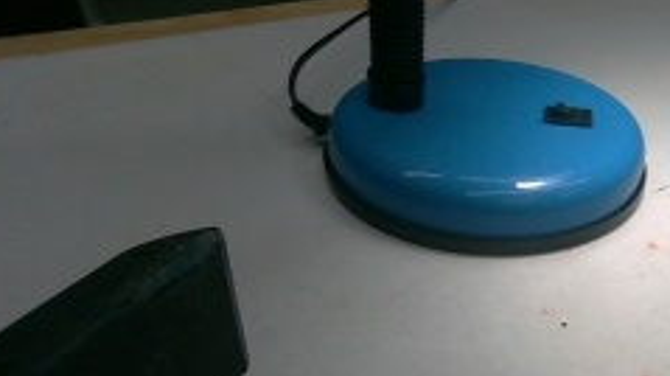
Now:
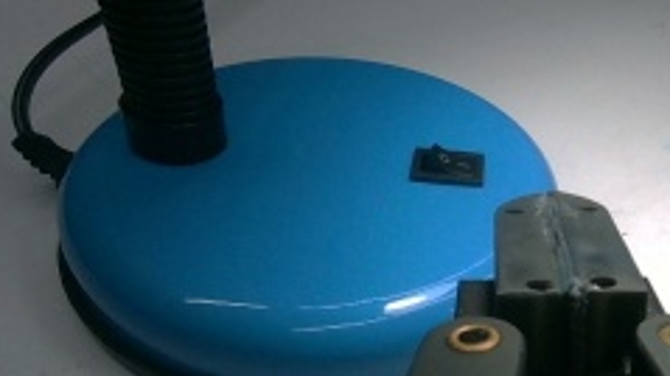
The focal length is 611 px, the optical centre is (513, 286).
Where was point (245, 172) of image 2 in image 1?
[438, 117]
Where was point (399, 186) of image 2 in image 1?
[535, 125]
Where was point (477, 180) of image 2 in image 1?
[588, 123]
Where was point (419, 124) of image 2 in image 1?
[548, 95]
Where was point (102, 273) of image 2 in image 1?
[364, 165]
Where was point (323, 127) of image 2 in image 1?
[483, 95]
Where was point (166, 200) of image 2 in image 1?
[395, 129]
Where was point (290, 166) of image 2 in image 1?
[465, 115]
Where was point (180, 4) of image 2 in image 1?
[414, 8]
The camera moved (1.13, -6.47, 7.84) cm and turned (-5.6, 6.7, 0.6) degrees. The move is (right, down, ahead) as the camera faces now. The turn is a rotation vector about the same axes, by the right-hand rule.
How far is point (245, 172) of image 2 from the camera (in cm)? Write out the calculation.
Match in image 1: (438, 117)
Lens distortion: small
With the camera's turn undone = (438, 117) rotated by (5.6, -6.7, -0.6) degrees = (358, 47)
Disparity in y = 47 - 172 = -125 px
Pixels from centre = 47 - 286 = -239 px
Depth = (focal length × move down - pixels from centre × move ahead) / disparity = (611 × (-6.47) - (-239) × 7.84) / (-125) = (-3953.17 - (-1873.76)) / (-125) = -2079.41 / (-125) = 16.6 cm
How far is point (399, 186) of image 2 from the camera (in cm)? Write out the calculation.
Match in image 1: (535, 125)
Lens distortion: small
With the camera's turn undone = (535, 125) rotated by (5.6, -6.7, -0.6) degrees = (461, 59)
Disparity in y = 59 - 186 = -127 px
Pixels from centre = 59 - 286 = -227 px
Depth = (focal length × move down - pixels from centre × move ahead) / disparity = (611 × (-6.47) - (-227) × 7.84) / (-127) = (-3953.17 - (-1779.68)) / (-127) = -2173.49 / (-127) = 17.1 cm
